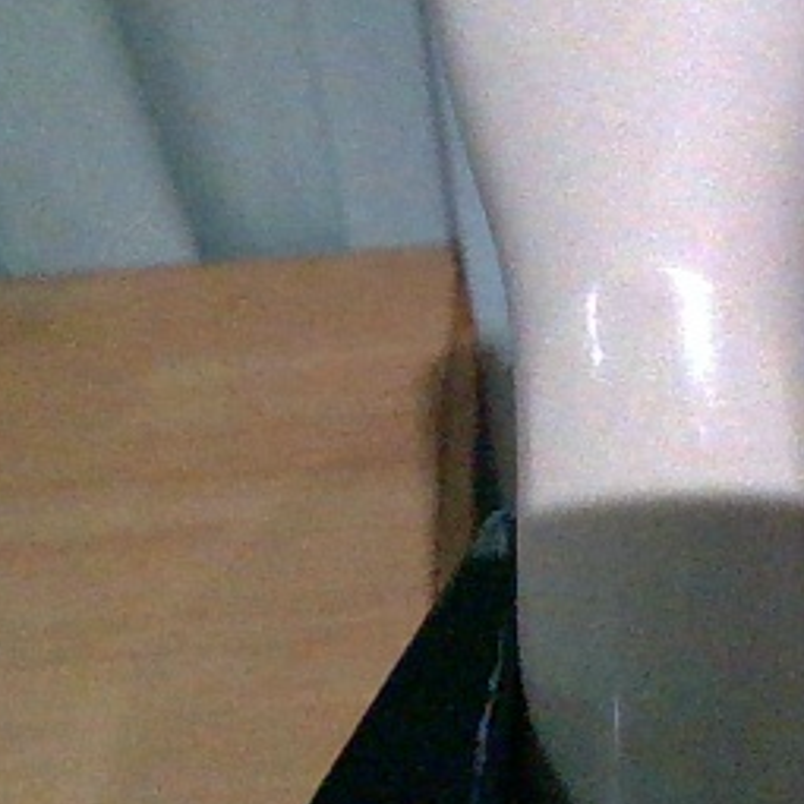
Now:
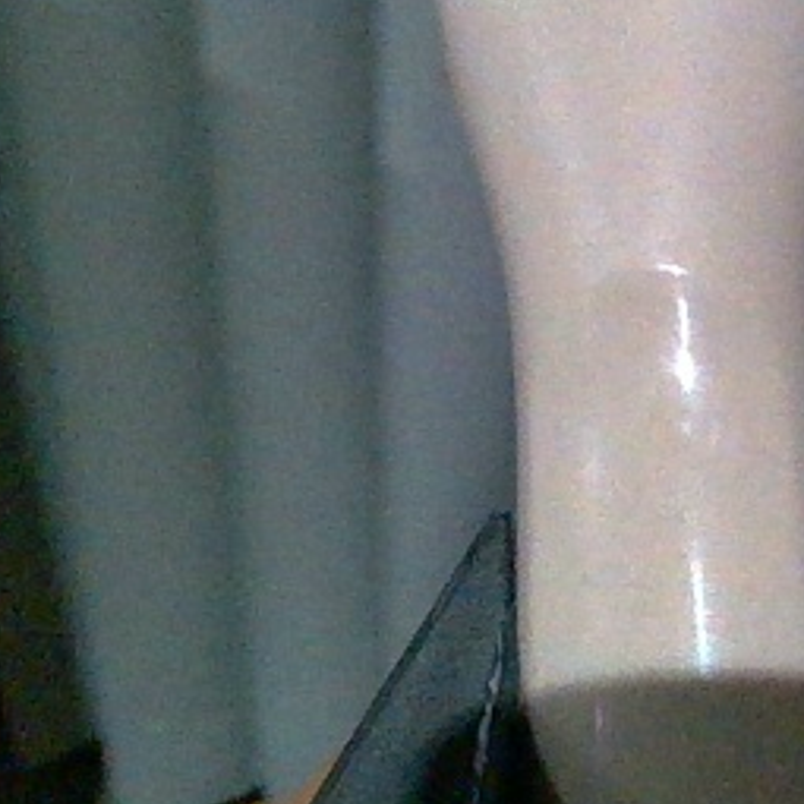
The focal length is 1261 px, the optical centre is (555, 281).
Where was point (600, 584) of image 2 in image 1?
moved
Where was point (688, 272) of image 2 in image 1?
moved
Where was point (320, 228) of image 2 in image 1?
hidden
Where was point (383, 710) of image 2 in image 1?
on the gripper
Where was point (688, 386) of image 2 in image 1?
moved
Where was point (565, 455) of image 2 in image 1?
moved
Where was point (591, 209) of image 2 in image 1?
moved
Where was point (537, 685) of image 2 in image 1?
moved
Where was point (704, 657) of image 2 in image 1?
moved
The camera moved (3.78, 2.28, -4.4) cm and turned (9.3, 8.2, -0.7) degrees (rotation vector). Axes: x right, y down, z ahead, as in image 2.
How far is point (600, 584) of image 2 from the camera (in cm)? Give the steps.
Same point in image 1: it moved, so can't triangulate
Depth by eye: about 8.0 cm
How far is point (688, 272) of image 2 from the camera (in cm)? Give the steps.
Same point in image 1: it moved, so can't triangulate
Depth by eye: about 8.5 cm
